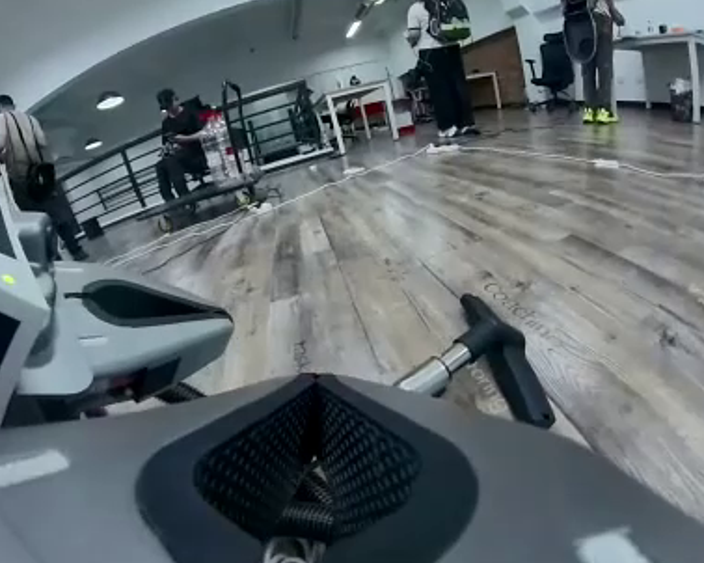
The scene depth at the spot at pixel x=500, y=241 is 703 mm.
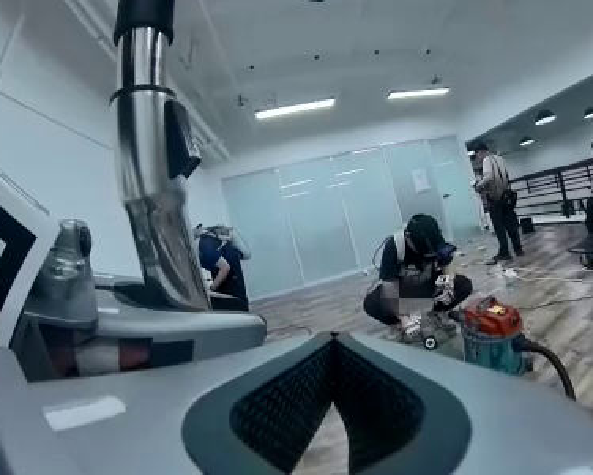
The scene depth at the spot at pixel x=499, y=205 is 2341 mm.
